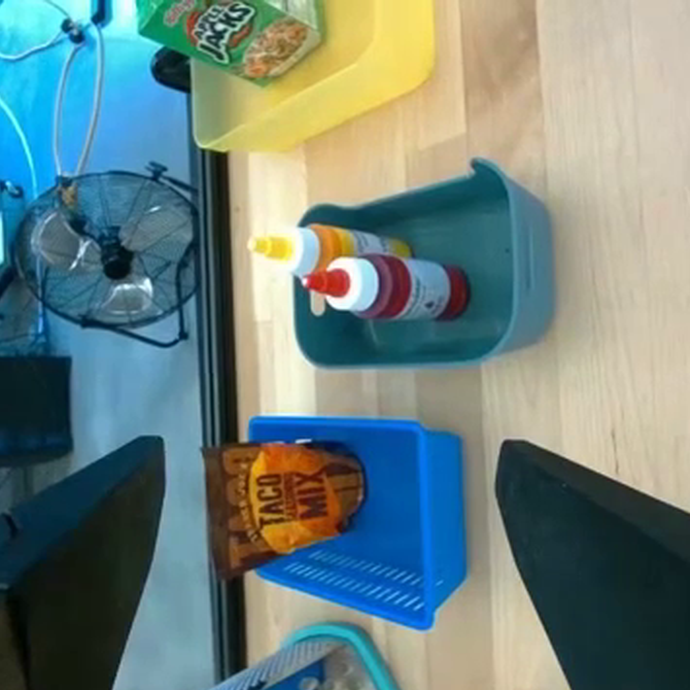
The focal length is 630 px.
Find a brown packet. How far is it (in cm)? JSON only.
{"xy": [284, 486], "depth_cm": 40.7}
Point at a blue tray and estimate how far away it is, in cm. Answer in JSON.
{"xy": [473, 220], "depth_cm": 37.5}
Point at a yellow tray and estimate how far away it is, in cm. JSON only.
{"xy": [370, 65], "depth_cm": 37.3}
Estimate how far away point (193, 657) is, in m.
2.15
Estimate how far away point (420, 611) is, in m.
0.35
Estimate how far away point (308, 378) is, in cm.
49.0
